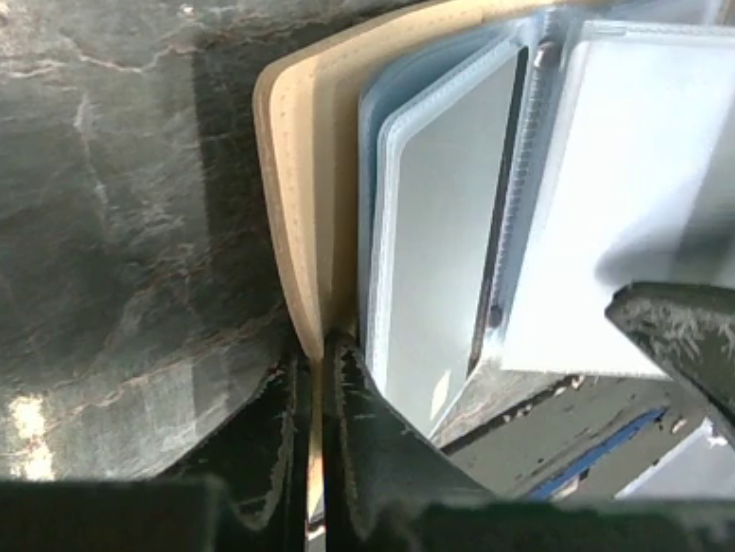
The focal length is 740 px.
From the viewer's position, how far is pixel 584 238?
0.18 meters

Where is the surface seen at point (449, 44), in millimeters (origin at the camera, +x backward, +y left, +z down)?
(-133, -15, -42)

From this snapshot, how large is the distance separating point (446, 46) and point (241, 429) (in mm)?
78

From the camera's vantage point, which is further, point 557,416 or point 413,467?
point 557,416

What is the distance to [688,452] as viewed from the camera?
1.473ft

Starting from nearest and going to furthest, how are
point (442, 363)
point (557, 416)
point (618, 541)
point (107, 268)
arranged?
point (618, 541), point (107, 268), point (442, 363), point (557, 416)

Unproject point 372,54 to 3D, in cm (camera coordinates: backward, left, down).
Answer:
(-12.0, -0.1, -3.6)

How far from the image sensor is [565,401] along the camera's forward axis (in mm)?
281

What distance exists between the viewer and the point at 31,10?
0.09m

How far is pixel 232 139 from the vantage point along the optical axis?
11.8cm

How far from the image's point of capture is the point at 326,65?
11.1 cm

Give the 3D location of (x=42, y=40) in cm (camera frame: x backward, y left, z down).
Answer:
(-9.0, 4.1, -2.9)

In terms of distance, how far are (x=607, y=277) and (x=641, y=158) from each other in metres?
0.03

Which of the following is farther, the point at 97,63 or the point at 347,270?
the point at 347,270

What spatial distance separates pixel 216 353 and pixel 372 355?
30mm

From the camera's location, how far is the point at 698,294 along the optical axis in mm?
169

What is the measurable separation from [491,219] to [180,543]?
0.14 m

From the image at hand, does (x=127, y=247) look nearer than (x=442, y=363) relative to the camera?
Yes

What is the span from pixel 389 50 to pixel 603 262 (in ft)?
0.29

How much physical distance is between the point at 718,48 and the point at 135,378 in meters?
0.13

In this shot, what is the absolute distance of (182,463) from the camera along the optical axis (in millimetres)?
86

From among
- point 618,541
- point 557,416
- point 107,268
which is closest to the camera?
point 618,541

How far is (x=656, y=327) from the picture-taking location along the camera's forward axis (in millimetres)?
175
